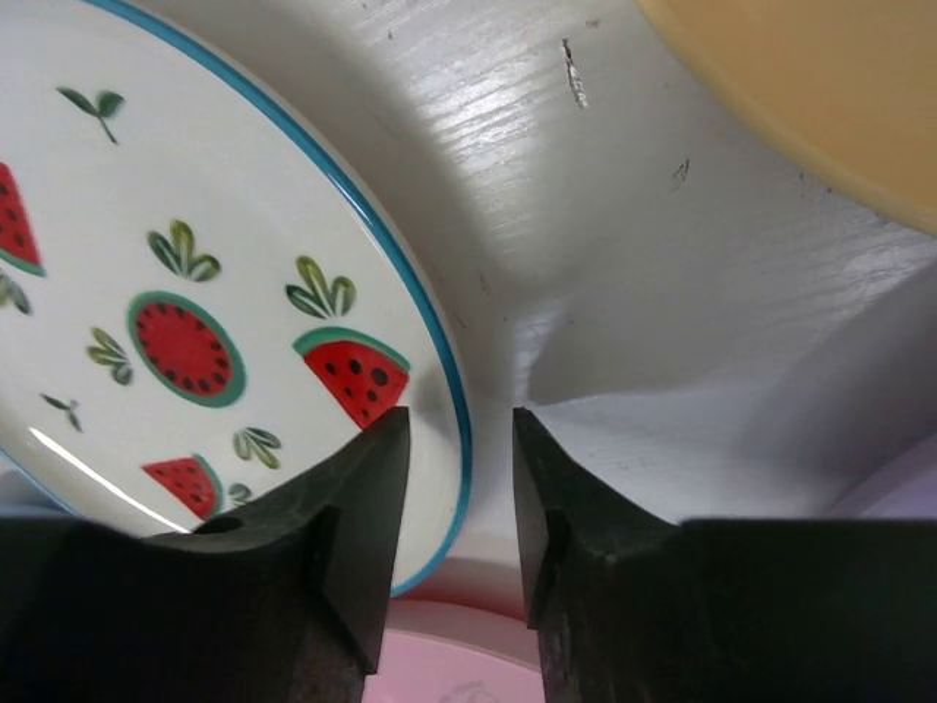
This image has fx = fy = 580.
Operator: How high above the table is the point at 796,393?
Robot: 0.0 inches
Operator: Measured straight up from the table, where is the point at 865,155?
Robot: 0.9 inches
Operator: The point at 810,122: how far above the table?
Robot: 0.9 inches
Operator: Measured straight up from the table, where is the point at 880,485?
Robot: 0.8 inches
